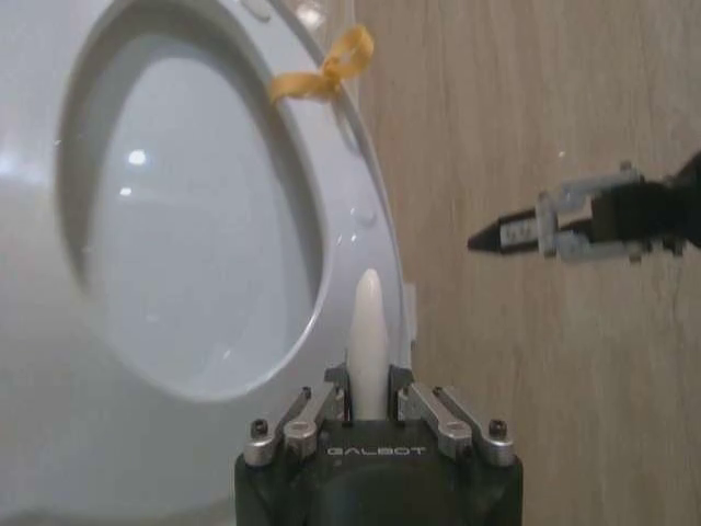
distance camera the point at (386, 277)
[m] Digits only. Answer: 0.359
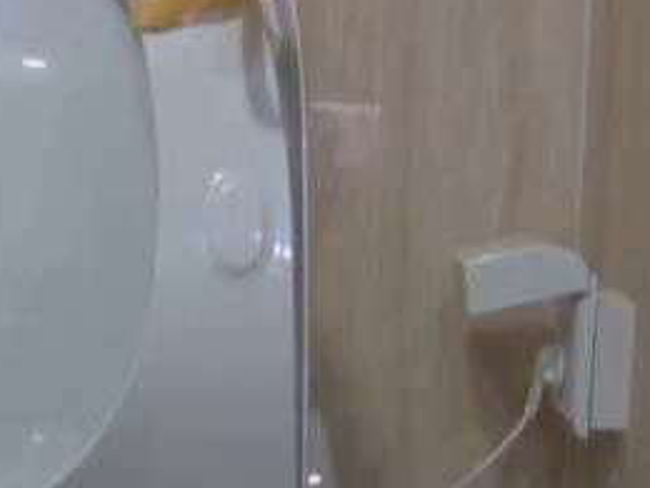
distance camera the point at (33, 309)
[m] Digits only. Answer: 0.520
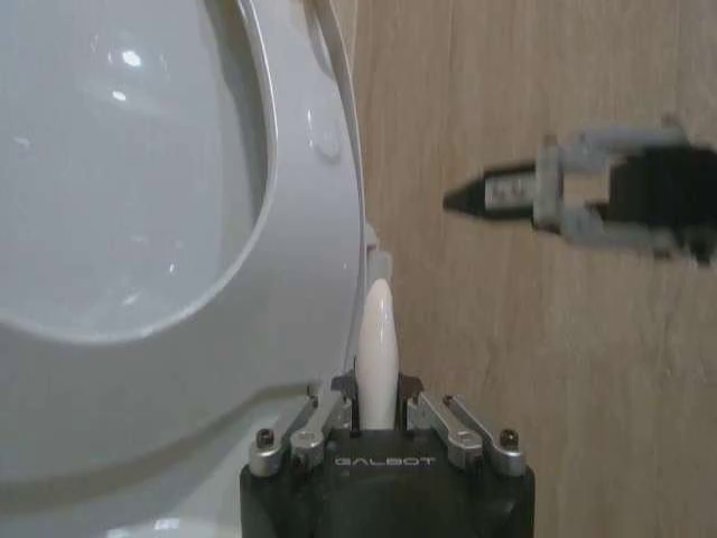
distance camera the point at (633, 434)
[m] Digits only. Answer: 0.396
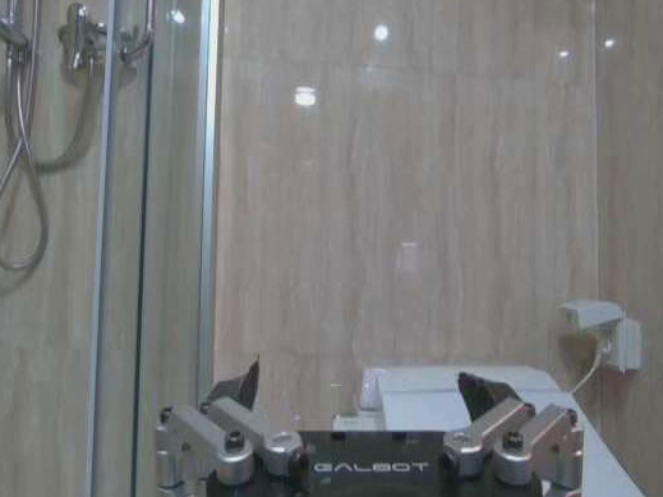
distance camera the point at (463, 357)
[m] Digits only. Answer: 0.994
